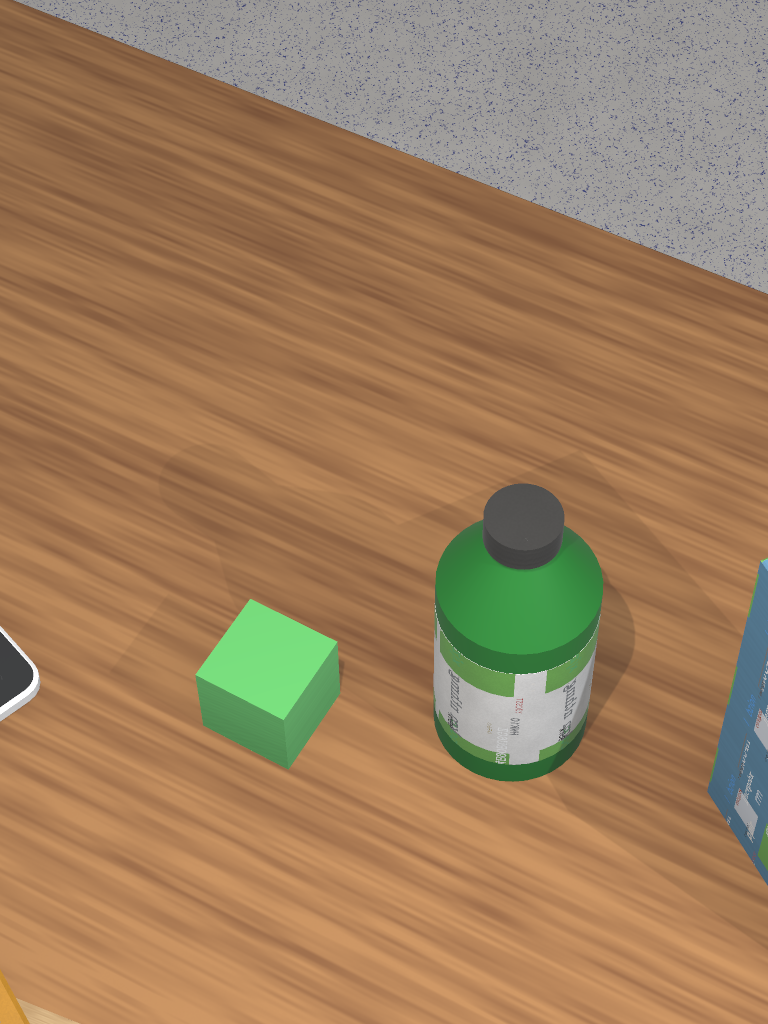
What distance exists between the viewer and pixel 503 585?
84.1 centimetres

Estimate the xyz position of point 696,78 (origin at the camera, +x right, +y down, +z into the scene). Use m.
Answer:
(0.337, -0.467, 2.424)

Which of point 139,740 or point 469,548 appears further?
point 139,740

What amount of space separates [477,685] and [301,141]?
14.82 inches

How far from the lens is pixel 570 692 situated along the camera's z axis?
2.915ft

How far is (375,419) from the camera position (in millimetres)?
1042

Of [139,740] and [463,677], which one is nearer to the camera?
[463,677]

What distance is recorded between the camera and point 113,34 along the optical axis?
2.472 m

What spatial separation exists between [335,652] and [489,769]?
80mm

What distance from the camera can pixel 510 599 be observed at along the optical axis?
84.2 centimetres

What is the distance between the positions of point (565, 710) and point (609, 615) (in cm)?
9.2

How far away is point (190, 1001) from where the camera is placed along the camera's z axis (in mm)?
881

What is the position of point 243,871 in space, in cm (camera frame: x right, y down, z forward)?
(-5.7, 14.6, 91.3)

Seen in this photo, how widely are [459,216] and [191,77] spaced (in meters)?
0.169

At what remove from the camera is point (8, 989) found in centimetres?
87.1

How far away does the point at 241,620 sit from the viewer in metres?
0.931

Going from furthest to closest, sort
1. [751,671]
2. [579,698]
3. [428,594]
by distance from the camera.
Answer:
[428,594]
[579,698]
[751,671]
